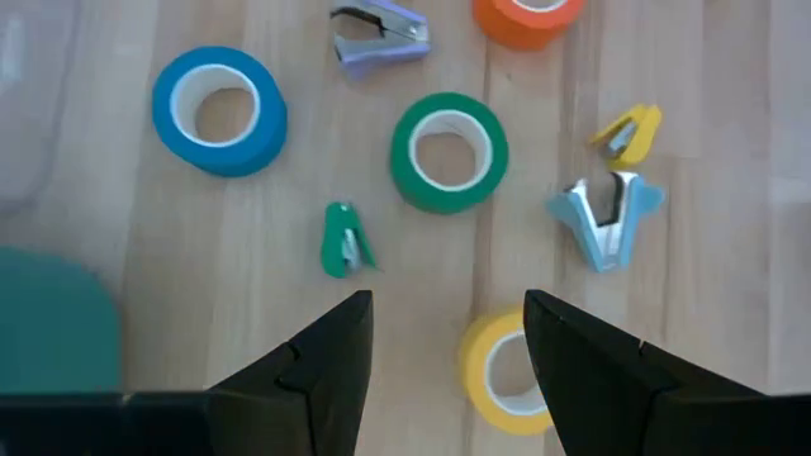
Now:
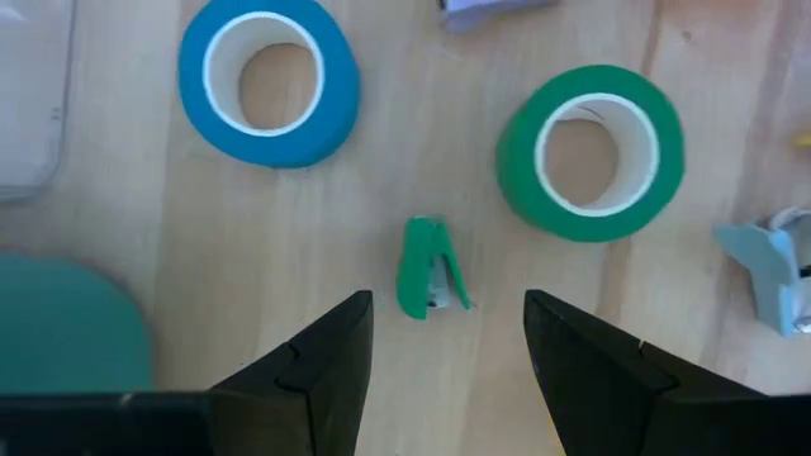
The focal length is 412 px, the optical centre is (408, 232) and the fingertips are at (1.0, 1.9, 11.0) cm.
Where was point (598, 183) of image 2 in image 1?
[463, 174]
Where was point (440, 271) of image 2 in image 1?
[351, 241]
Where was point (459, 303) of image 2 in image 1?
[370, 266]
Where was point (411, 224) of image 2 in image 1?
[329, 209]
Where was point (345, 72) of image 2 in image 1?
[275, 104]
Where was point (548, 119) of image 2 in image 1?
[416, 127]
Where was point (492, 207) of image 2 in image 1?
[390, 196]
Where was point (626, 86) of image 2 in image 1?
[465, 105]
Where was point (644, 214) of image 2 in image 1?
[488, 187]
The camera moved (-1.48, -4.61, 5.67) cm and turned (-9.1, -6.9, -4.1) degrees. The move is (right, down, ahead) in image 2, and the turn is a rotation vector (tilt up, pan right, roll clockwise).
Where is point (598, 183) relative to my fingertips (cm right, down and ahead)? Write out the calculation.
Same point in image 1: (463, 174)
Lens distortion: small
Without the rotation = (463, 174) rotated by (9.1, 6.9, 4.1) degrees = (524, 109)
Parallax in x = 524 - 598 = -74 px
Pixels from centre = 524 - 408 = 116 px
Depth = (focal length · move right - pixels from centre · move ahead) / parallax = (412 · (-1.48) - 116 · 5.67) / (-74) = (-609.76 - 657.72) / (-74) = -1267.48 / (-74) = 17.1 cm
Right of the camera = (x - centre x) · depth / focal length = (598 - 408) · 17.1 / 412 = 7.9 cm
Down from the camera = (y - centre y) · depth / focal length = (183 - 232) · 17.1 / 412 = -2.0 cm
From the fingertips = (right, down, depth) - fingertips = (7.9, -2.0, 17.1) - (1.0, 1.9, 11.0) = (6.9, -3.9, 6.1) cm
Between the fingers? no
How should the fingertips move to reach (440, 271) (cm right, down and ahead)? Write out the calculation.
Same point in image 1: (351, 241)
Lens distortion: small
Without the rotation = (351, 241) rotated by (9.1, 6.9, 4.1) degrees = (403, 173)
Parallax in y = 173 - 271 = -98 px
Pixels from centre = 173 - 232 = -59 px
Depth = (focal length · move down - pixels from centre · move ahead) / parallax = (412 · (-4.61) - (-59) · 5.67) / (-98) = (-1899.32 - (-334.53)) / (-98) = -1564.79 / (-98) = 16.0 cm
Right of the camera = (x - centre x) · depth / focal length = (440 - 408) · 16.0 / 412 = 1.2 cm
Down from the camera = (y - centre y) · depth / focal length = (271 - 232) · 16.0 / 412 = 1.5 cm
From the fingertips = (right, down, depth) - fingertips = (1.2, 1.5, 16.0) - (1.0, 1.9, 11.0) = (0.2, -0.4, 5.0) cm
Between the fingers? no
